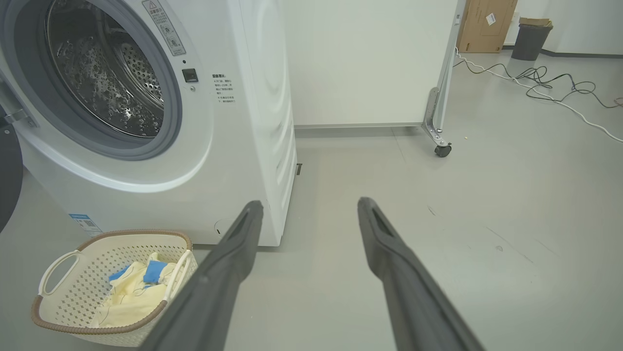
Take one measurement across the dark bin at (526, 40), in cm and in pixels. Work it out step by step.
Real size ≈ 23.0 cm
Endpoints: (517, 38), (542, 44)
Size in the image = √((542 - 517)² + (44 - 38)²) = 26 px
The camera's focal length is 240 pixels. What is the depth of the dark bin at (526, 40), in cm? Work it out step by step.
Distance = focal length · real size / size in the image = 240 · 23.0 / 26 = 212.3 cm
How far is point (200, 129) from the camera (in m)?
0.463
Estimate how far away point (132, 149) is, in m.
0.512
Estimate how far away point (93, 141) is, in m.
0.504
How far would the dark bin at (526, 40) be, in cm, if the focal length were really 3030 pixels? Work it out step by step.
Distance = focal length · real size / size in the image = 3030 · 23.0 / 26 = 2680.4 cm
